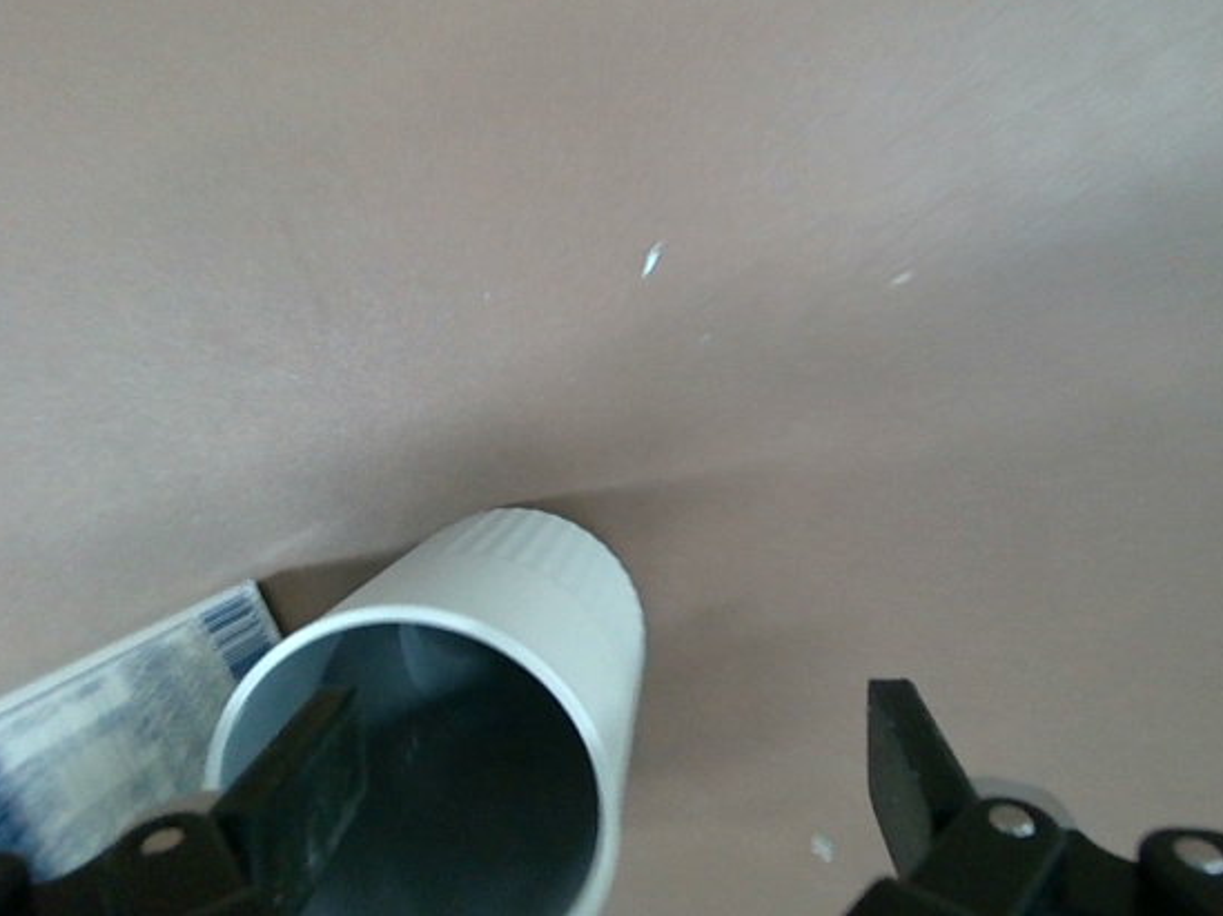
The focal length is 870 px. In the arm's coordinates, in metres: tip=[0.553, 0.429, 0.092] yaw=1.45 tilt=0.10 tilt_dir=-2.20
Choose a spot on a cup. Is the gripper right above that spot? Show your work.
Cup: pixel (491, 671)
Going straight down, the gripper lands at: (662, 564)
Offset right in the image: about -0.051 m
Offset up in the image: about -0.030 m
Image right, in the arm's axes = (cos(yaw), sin(yaw)) = (cos(1.45), sin(1.45)) = (0.121, 0.993)
Image up, in the arm's axes = (-sin(yaw), cos(yaw)) = (-0.993, 0.121)
Move = offset right * image right + offset up * image up = -0.051 * (0.121, 0.993) + (-0.030) * (-0.993, 0.121) = (0.024, -0.054) m
New position = tip + move = (0.553, 0.429) + (0.024, -0.054) = (0.577, 0.375) m
Distance to move = sqrt(0.024^2 + (-0.054)^2) = 0.059 m
Lined up (within 0.02 m)? 0.059 >= 0.02, so no
